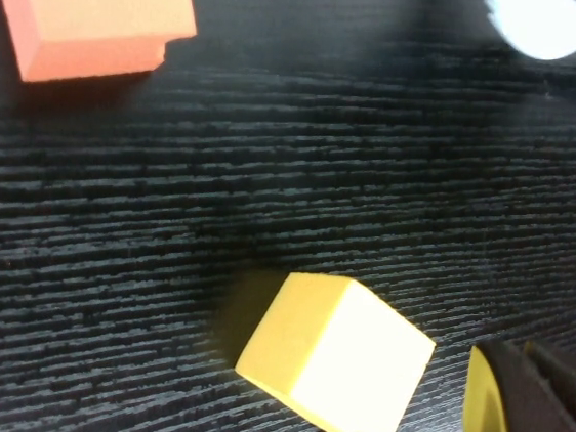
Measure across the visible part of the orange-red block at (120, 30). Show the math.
Actual span: about 5.1 cm
Opposite edges: (9, 30), (196, 30)
Span in pixels = 196 - 9 = 187 px
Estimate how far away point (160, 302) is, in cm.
18.4
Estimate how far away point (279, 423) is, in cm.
20.0
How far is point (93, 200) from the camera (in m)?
0.18
